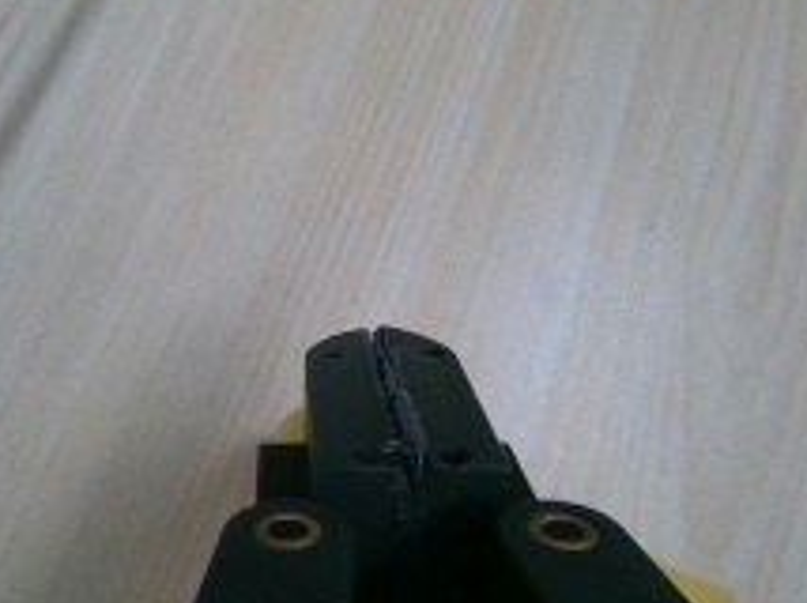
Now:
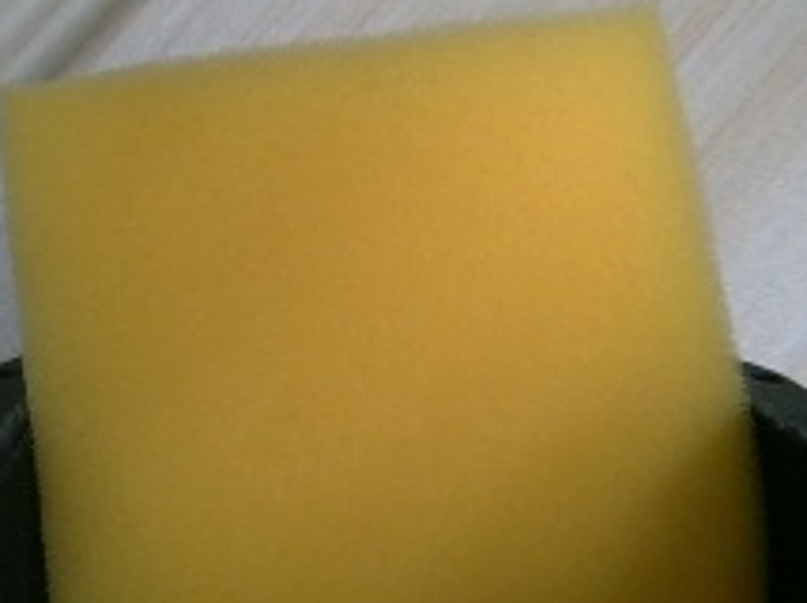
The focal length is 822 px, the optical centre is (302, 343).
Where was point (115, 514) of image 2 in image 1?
out of view
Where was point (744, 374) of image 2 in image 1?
on the gripper
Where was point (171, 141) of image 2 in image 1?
out of view
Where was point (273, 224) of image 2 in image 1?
out of view
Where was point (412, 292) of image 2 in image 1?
out of view
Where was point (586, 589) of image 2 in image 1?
out of view
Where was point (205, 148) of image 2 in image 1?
out of view
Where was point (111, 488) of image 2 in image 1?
out of view
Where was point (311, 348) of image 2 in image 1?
out of view
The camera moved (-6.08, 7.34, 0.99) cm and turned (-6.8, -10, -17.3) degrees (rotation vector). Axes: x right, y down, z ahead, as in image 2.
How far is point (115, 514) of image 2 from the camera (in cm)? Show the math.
Match in image 1: out of view, so can't triangulate
Depth ≈ 7.7 cm
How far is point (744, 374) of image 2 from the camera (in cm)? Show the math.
Match in image 1: it moves with the camera, so can't triangulate
Depth ≈ 8.8 cm
